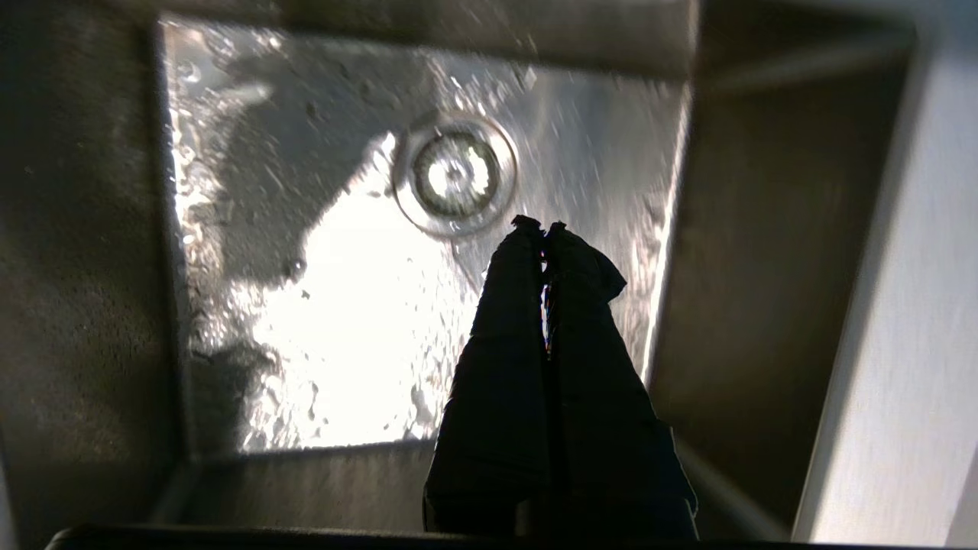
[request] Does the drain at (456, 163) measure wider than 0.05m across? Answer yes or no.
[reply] Yes
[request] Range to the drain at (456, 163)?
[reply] Around 46.9cm.
